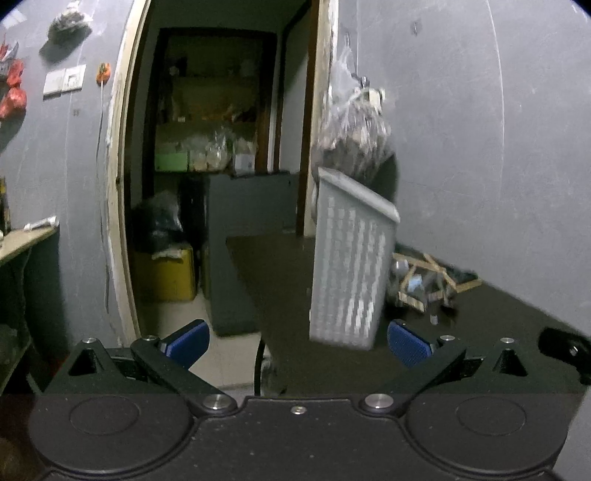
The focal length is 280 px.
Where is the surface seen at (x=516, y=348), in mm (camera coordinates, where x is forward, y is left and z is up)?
(72, -77, -33)

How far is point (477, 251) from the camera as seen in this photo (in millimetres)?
524

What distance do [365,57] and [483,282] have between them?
873 millimetres

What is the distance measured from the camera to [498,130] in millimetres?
426

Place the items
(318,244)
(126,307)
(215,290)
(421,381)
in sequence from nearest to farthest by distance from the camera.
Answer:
(421,381) → (318,244) → (126,307) → (215,290)

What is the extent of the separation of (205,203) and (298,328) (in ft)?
3.766

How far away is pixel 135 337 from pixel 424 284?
39.87 inches

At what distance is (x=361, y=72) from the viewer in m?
0.855

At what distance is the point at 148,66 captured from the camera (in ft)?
4.936

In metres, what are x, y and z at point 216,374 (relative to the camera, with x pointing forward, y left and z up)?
(1.162, 0.392, -0.549)

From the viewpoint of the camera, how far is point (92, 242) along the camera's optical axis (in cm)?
74.7

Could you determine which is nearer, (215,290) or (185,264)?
(215,290)

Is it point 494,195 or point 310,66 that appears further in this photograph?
point 310,66

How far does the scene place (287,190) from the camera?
135.5 cm

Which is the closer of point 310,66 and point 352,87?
point 352,87

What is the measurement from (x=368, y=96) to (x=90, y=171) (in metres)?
0.936

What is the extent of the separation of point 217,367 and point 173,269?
787 mm

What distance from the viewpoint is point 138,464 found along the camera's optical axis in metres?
0.034

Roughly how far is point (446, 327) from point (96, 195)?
3.262ft

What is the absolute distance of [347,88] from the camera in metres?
0.786

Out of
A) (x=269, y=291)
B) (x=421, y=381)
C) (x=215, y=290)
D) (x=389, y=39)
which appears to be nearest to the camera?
(x=421, y=381)

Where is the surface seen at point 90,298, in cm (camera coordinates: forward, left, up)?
(78.6, 76.8, -15.2)

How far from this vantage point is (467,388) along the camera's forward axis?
2.28 inches
